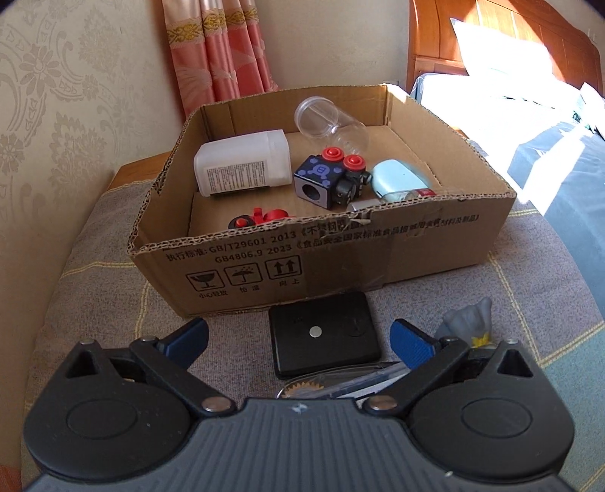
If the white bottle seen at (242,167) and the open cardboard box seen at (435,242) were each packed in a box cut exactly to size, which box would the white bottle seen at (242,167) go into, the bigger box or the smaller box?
the smaller box

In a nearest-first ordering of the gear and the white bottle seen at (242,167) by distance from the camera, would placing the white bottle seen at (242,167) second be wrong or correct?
correct

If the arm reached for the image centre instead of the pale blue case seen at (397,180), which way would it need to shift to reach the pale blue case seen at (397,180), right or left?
right

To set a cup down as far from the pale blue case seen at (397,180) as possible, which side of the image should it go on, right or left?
left

